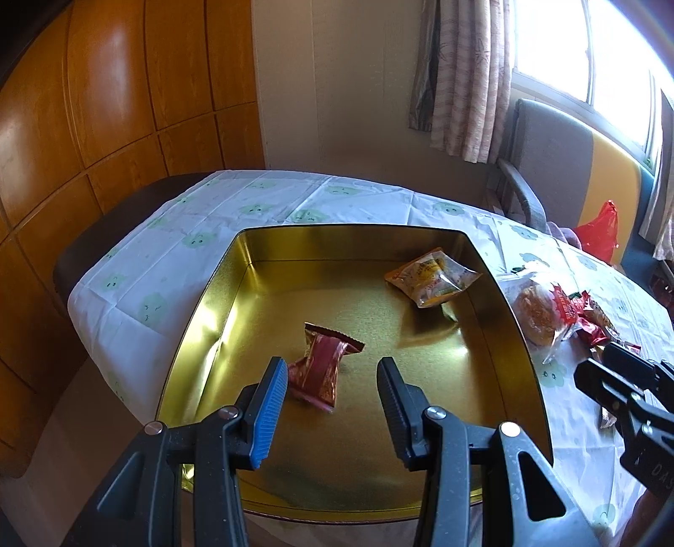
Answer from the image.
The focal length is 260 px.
What's the depth to pixel (365, 447)?
(A) 4 inches
(B) 3 inches
(C) 2 inches
(D) 7 inches
D
Depth comparison between pixel (339, 96) and pixel (294, 147): which is farther?
(A) pixel (339, 96)
(B) pixel (294, 147)
B
Need depth of pixel (432, 287) from the camera.
(A) 9 inches
(B) 13 inches
(C) 5 inches
(D) 7 inches
A
Please tell me the depth of pixel (321, 89) as seen from the camera.
(A) 81 inches
(B) 44 inches
B
Find the depth of pixel (434, 391).
(A) 15 inches
(B) 8 inches
(C) 2 inches
(D) 4 inches
B
How much is the distance from pixel (404, 269) to pixel (321, 89)?
(A) 27 inches
(B) 115 inches
(C) 239 inches
(D) 56 inches
D
